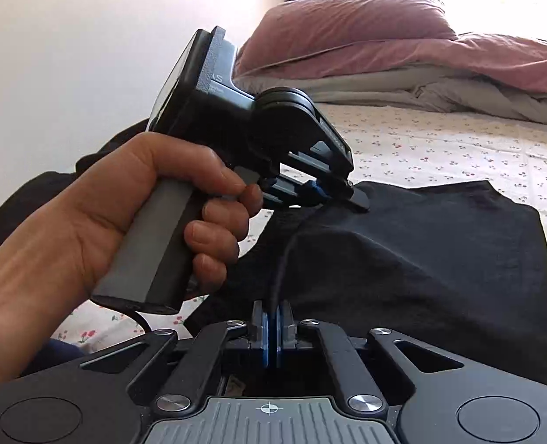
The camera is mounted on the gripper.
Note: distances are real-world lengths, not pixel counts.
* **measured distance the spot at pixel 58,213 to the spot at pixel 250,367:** 0.13 metres
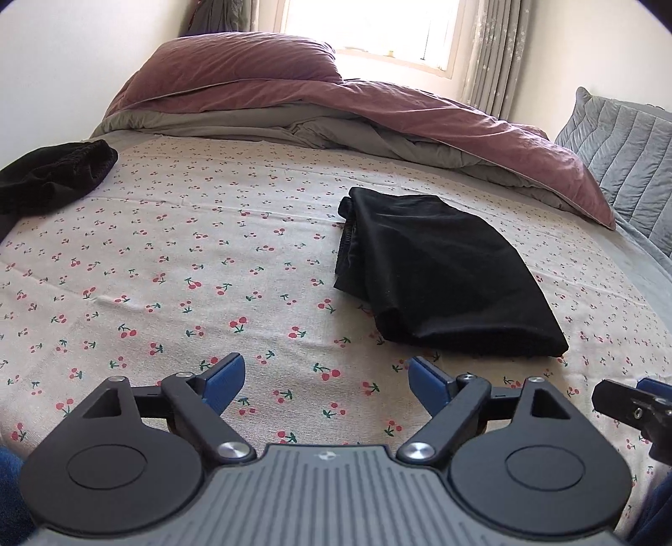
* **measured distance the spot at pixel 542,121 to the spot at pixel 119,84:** 2.66 metres
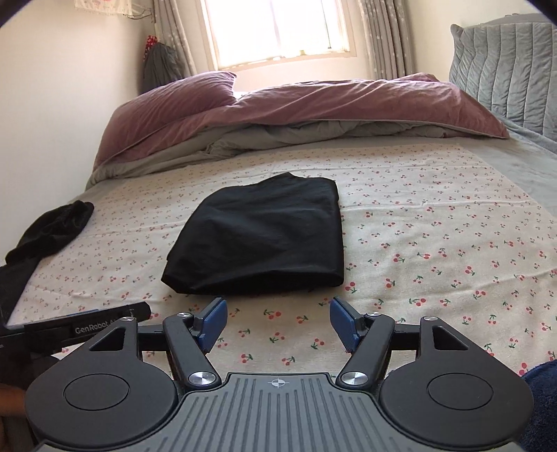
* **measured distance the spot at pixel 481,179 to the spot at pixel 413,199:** 0.22 metres
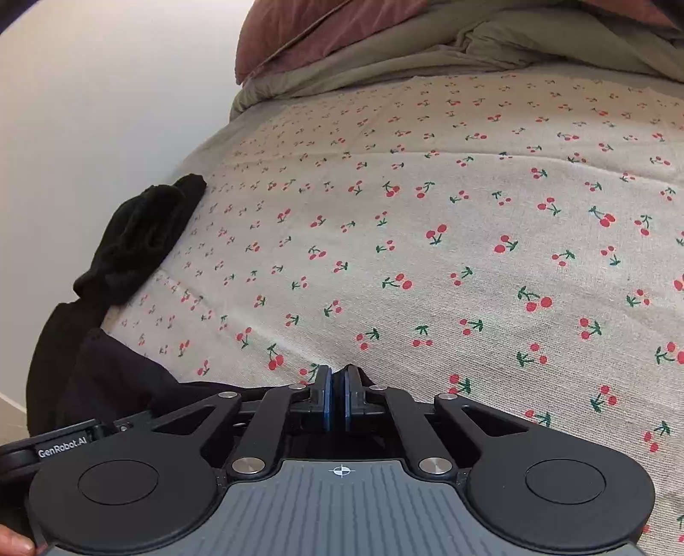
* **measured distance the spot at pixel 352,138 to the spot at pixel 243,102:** 0.57 metres
